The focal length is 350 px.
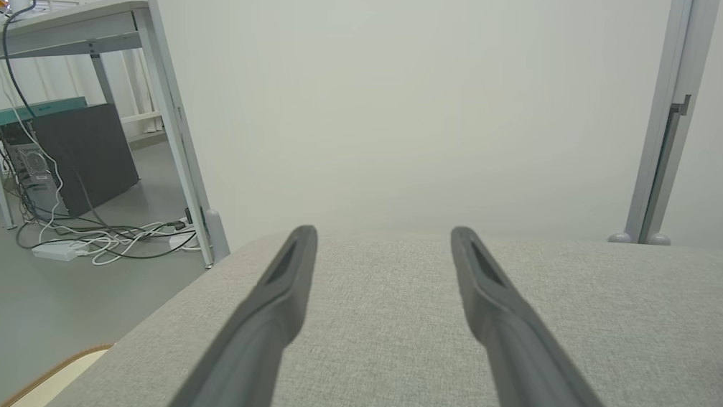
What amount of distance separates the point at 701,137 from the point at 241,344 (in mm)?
795

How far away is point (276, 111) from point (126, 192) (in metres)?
1.685

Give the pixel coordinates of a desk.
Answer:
(42, 29)

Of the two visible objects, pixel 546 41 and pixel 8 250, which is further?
pixel 8 250

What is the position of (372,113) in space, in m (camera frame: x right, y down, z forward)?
(0.027, -0.185, 0.732)

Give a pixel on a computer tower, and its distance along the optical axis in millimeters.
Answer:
(78, 151), 1734 millimeters

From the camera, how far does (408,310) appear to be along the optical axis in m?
0.319

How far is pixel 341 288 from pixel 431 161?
1.417 ft

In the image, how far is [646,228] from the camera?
2.120 ft

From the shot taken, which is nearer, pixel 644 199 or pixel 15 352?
pixel 644 199

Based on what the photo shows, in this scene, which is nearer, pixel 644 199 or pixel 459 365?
pixel 459 365

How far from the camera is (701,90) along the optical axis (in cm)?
52.8

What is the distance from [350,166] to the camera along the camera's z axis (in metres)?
0.796

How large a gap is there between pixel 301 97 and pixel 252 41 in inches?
5.84

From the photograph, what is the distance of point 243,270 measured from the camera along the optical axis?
1.459ft

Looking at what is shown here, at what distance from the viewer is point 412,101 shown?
27.36 inches

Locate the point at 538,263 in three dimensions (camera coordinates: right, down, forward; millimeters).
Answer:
(193, 64, 367)

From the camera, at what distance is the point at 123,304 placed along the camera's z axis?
1.130 m

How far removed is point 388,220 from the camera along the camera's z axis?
81.5cm
